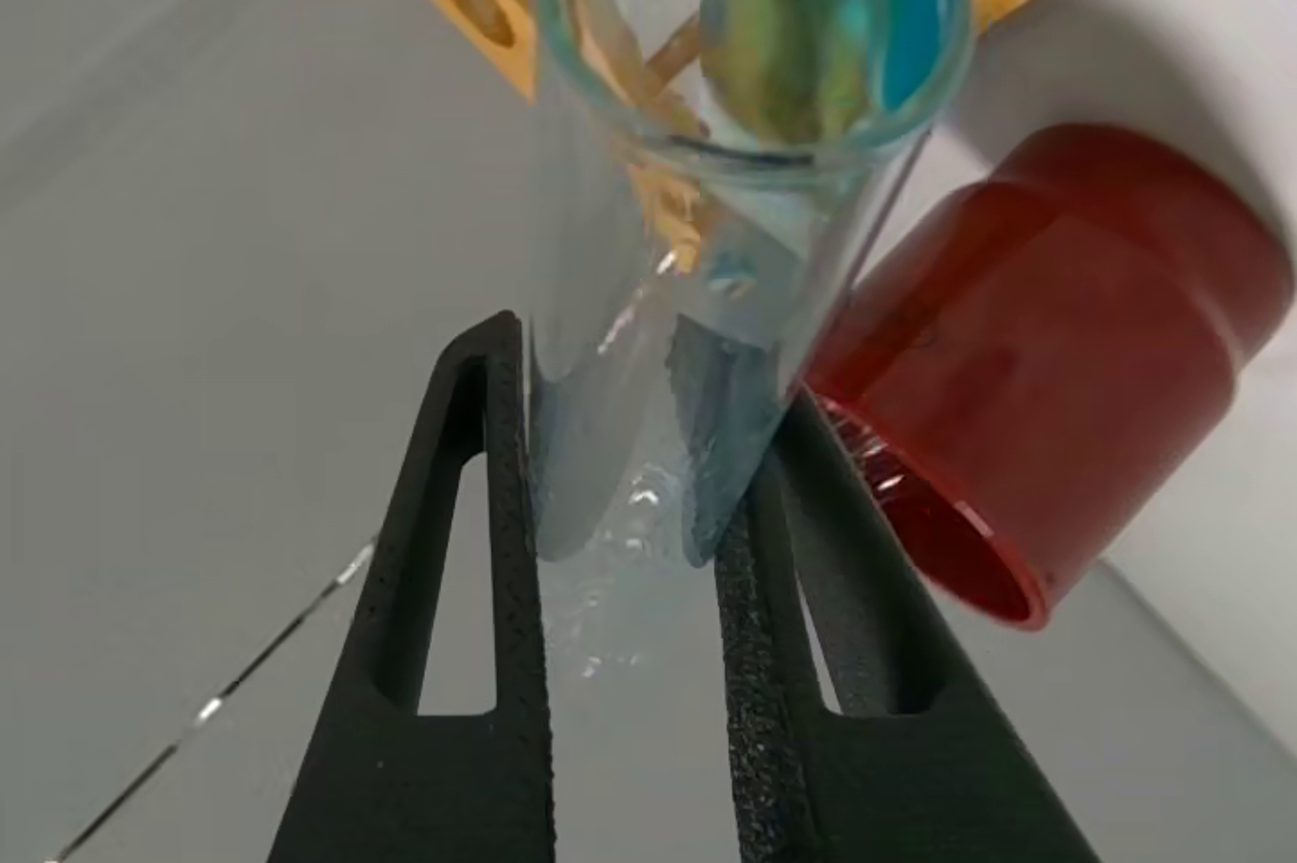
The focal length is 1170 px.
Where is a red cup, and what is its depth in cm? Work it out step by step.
Pixel: (1042, 342)
Edges: (908, 237), (1175, 465)
Size in pixels = √((1175 - 908)² + (465 - 237)²) = 351 px
Real size ≈ 7.3 cm
Depth = focal length · real size / size in pixels = 1170 · 7.3 / 351 = 24.3 cm
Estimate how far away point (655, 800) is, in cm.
44.0
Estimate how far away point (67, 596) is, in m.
0.420
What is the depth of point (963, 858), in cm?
7.0
